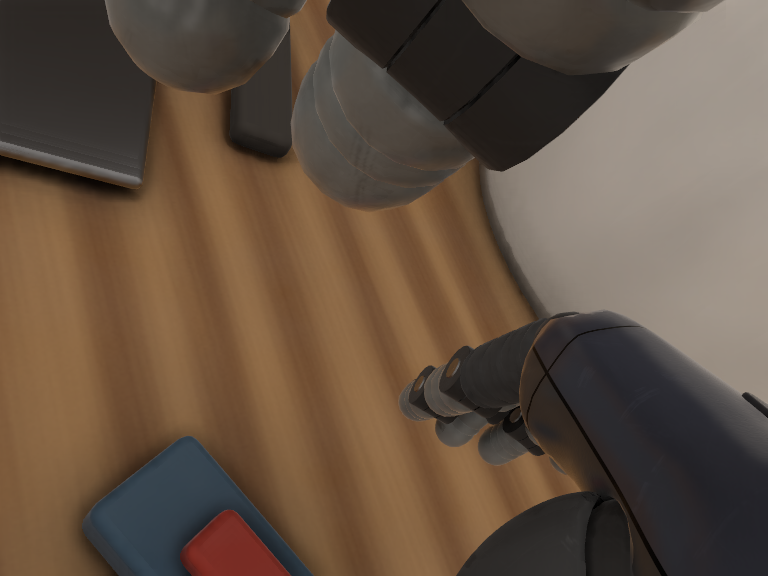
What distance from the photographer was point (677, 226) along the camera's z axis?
0.34 m

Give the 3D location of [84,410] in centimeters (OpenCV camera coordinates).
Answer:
(-11.3, 4.6, 23.6)

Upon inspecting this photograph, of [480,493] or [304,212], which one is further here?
[304,212]

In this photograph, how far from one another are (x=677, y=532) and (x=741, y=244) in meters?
0.29

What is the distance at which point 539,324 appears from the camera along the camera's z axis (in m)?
0.15

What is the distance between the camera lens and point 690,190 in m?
0.34

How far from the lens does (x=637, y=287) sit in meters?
0.37

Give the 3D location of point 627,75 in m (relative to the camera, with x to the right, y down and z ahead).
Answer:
(0.141, -0.123, 0.363)

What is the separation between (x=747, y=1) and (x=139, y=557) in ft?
1.18

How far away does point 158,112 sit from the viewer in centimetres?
33.5

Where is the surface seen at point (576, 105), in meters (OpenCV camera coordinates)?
(0.010, -0.010, 0.034)

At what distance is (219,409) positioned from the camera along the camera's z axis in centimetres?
26.5

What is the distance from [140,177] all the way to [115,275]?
4.8cm

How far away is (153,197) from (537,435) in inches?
9.52

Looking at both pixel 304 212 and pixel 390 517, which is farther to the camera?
pixel 304 212

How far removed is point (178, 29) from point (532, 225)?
1.263ft

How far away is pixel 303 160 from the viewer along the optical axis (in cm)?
5.1

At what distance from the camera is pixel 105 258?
273 millimetres

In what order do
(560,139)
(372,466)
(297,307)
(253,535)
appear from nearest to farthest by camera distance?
(253,535)
(372,466)
(297,307)
(560,139)

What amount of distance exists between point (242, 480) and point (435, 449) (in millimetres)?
104

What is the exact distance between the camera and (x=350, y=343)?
1.059ft

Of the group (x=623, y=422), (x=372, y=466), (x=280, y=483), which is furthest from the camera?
(x=372, y=466)

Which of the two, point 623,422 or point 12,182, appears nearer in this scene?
point 623,422
